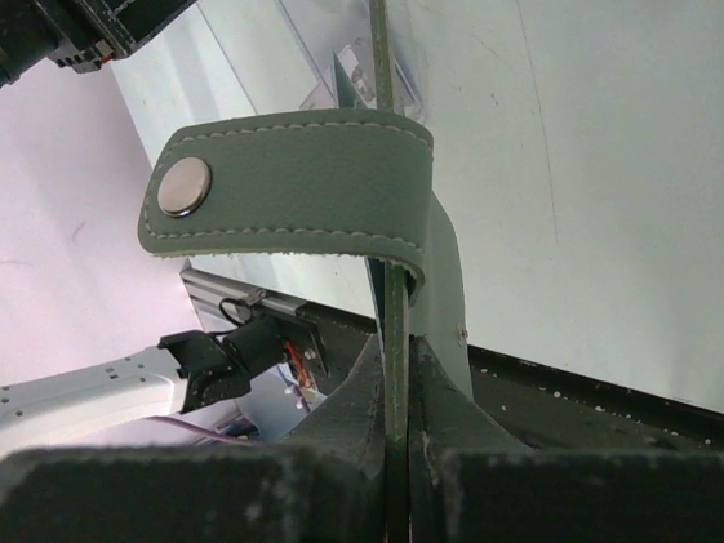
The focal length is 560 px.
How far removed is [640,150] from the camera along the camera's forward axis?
26.4cm

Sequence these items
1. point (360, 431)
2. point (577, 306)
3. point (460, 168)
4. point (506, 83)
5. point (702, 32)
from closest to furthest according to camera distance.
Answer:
point (360, 431), point (702, 32), point (506, 83), point (577, 306), point (460, 168)

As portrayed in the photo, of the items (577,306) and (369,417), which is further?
(577,306)

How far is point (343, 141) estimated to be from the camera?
0.08 m

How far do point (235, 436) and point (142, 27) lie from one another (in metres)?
0.74

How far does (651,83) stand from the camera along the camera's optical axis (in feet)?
0.81

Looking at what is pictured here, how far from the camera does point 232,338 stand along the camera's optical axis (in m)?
0.67

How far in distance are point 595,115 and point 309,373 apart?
1.606 feet

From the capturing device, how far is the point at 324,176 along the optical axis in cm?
8.2

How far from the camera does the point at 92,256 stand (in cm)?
86.4

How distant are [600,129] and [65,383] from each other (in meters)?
0.50

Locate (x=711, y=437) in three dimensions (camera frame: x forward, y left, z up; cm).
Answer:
(29.7, -19.8, -9.4)

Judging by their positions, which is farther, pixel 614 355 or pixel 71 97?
pixel 71 97

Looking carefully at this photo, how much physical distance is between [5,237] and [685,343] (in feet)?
2.74

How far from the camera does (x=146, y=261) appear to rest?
3.006 ft

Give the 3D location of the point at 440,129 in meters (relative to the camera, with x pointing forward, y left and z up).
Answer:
(0.364, -0.052, 0.093)

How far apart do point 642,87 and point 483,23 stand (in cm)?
9.8

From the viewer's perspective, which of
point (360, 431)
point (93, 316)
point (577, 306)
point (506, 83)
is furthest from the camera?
point (93, 316)

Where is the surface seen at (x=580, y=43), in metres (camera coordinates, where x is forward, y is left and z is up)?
(0.267, -0.108, 0.113)

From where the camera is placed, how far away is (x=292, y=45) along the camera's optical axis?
0.45 metres

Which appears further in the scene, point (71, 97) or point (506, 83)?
point (71, 97)

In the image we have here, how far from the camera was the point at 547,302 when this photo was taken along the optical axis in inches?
13.94

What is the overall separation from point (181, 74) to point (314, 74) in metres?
0.25
